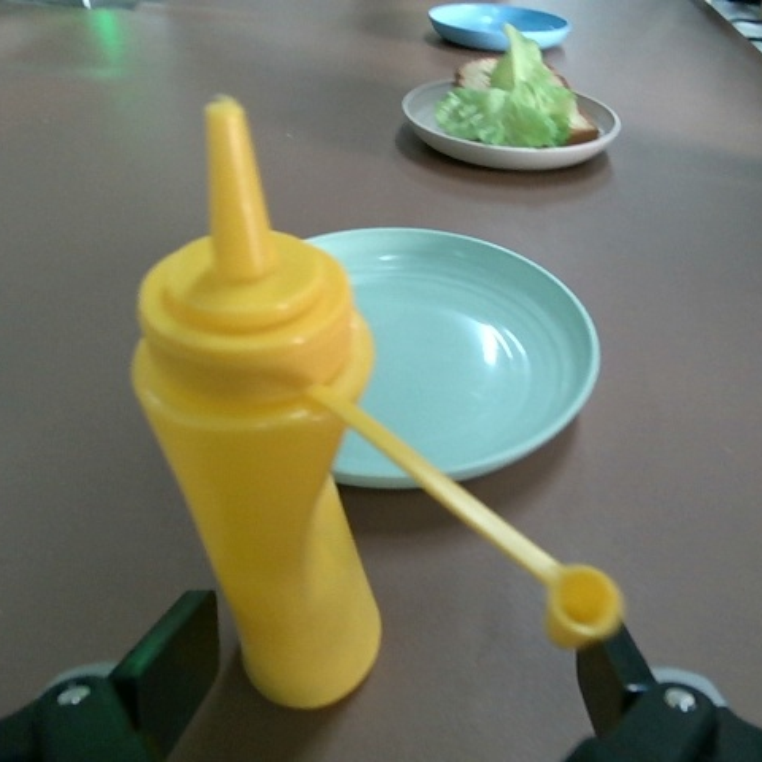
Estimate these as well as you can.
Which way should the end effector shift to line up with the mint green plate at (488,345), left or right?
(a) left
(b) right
b
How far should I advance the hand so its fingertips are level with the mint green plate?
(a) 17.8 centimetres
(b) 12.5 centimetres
a
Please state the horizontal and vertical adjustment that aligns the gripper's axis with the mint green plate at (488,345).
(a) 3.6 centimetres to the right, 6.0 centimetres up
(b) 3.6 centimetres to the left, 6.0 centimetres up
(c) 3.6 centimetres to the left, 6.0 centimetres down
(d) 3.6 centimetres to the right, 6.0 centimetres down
a
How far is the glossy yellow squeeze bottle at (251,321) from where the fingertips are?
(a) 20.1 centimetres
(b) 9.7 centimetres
b
